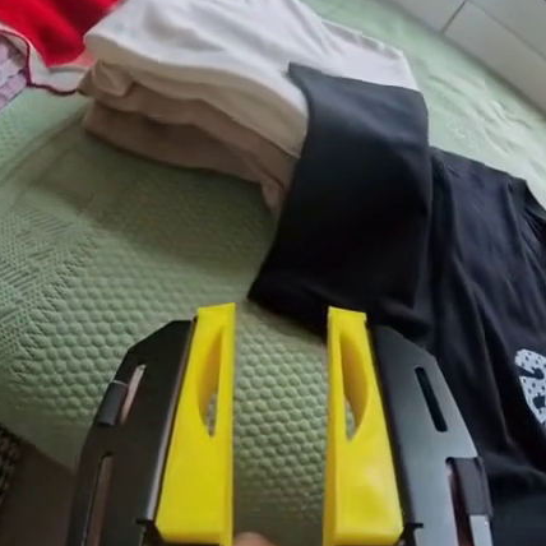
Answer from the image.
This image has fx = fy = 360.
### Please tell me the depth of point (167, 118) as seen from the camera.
~25 centimeters.

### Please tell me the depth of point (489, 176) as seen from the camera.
~45 centimeters.

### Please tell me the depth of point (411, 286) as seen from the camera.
~27 centimeters.

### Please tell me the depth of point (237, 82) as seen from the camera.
~22 centimeters.

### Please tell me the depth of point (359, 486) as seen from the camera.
~6 centimeters.

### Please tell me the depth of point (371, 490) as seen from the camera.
~6 centimeters.

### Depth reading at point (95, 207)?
~24 centimeters.

